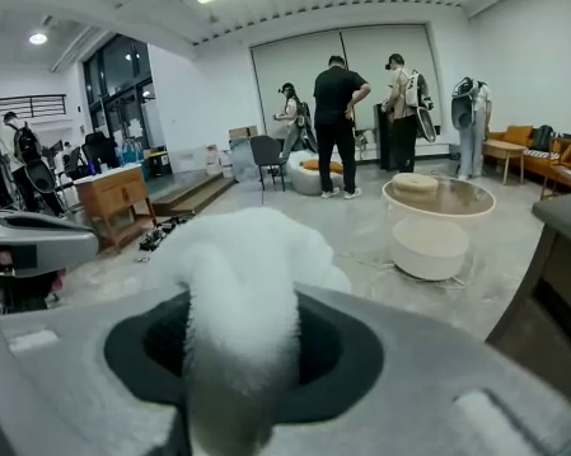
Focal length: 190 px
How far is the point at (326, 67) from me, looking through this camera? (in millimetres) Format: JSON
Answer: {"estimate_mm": 2793}
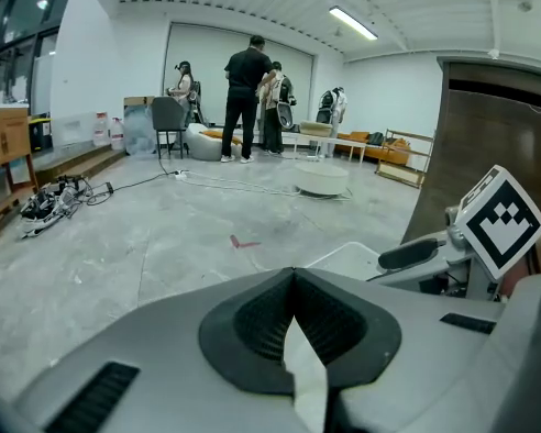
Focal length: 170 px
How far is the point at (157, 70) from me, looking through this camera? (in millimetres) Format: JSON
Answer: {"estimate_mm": 2068}
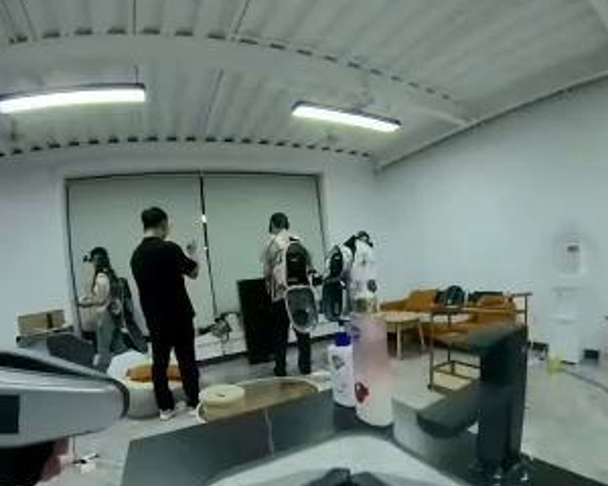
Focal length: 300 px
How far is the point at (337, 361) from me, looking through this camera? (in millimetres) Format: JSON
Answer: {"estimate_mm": 521}
